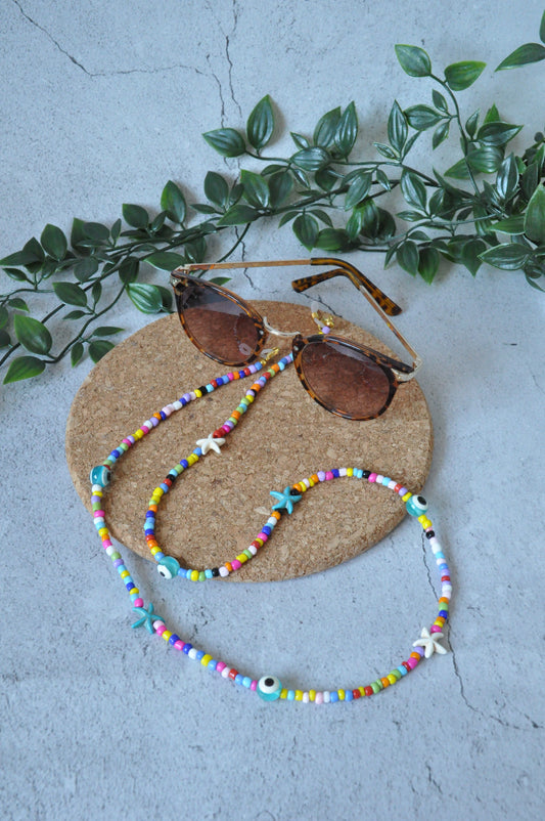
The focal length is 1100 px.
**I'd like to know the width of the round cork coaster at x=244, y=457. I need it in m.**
About 0.189 m.

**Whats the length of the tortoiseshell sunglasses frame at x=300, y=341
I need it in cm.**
About 14.5 cm.

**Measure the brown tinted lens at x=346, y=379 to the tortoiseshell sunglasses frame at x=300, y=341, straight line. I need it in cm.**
About 3.2 cm.

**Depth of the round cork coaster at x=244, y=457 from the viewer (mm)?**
About 586 mm.

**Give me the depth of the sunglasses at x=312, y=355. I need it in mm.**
About 589 mm.

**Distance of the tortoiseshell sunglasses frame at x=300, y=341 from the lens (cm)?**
About 58.5 cm.

